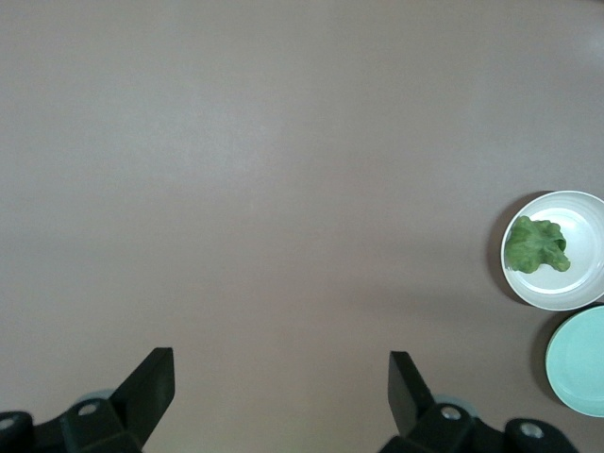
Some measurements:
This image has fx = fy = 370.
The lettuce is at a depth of 585 mm.
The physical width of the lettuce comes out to 94 mm.
